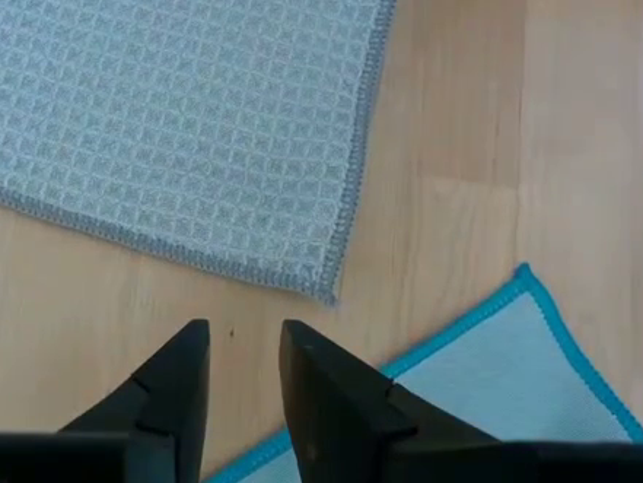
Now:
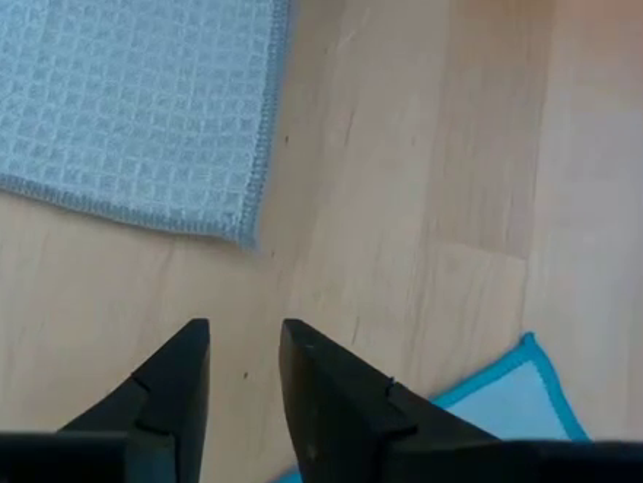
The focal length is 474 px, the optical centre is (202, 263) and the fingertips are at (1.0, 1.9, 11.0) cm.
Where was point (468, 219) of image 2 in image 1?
[453, 153]
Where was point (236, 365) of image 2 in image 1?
[221, 327]
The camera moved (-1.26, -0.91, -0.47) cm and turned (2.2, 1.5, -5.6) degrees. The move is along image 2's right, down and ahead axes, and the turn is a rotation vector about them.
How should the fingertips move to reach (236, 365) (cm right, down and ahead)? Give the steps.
Match in image 1: (221, 327)
Lens distortion: small
Corrected for the turn = (221, 327) rotated by (-2.2, -1.5, 5.6) degrees = (201, 347)
Shift in x = 201 - 236 = -35 px
Pixels from centre = 201 - 202 = -1 px
Depth = (focal length × move right - pixels from centre × move ahead) / shift = (474 × (-1.26) - (-1) × (-0.47)) / (-35) = (-597.24 - 0.47) / (-35) = -597.71 / (-35) = 17.1 cm
Right of the camera = (x - centre x) × depth / focal length = (236 - 202) × 17.1 / 474 = 1.2 cm
Down from the camera = (y - centre y) × depth / focal length = (365 - 263) × 17.1 / 474 = 3.7 cm
Offset = (right, down, depth) - fingertips = (1.2, 3.7, 17.1) - (1.0, 1.9, 11.0) = (0.2, 1.8, 6.1) cm
Would closing now pinch that exact spot? no
